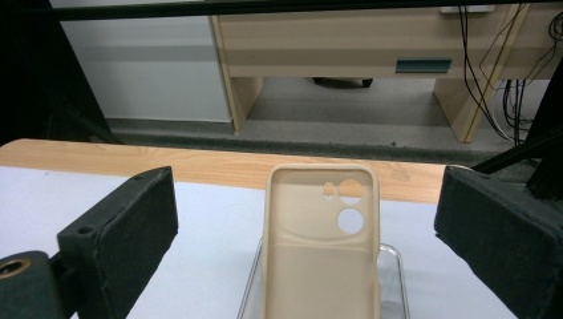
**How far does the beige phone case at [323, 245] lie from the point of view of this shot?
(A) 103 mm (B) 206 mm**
(B) 206 mm

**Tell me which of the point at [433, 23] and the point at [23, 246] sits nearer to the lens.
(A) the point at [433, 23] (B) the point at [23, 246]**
(B) the point at [23, 246]

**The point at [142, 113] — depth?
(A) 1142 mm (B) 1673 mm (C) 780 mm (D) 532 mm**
(B) 1673 mm

